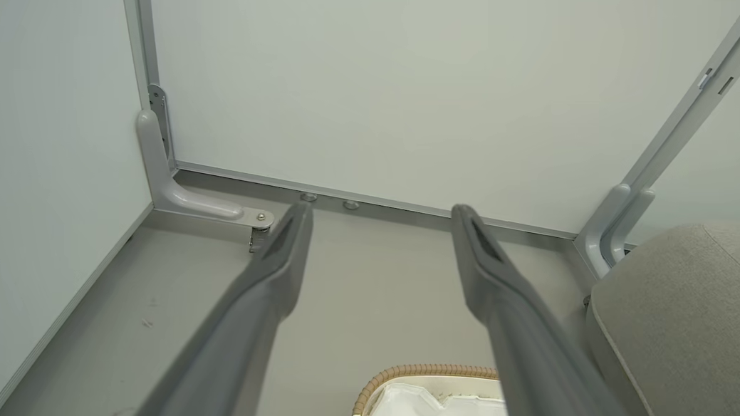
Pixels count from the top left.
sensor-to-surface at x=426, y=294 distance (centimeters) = 70
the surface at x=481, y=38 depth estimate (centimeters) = 56
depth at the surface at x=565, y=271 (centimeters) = 84
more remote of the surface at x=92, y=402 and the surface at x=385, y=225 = surface at x=385, y=225
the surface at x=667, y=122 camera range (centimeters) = 65
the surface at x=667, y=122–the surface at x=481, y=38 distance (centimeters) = 43
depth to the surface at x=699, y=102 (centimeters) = 63
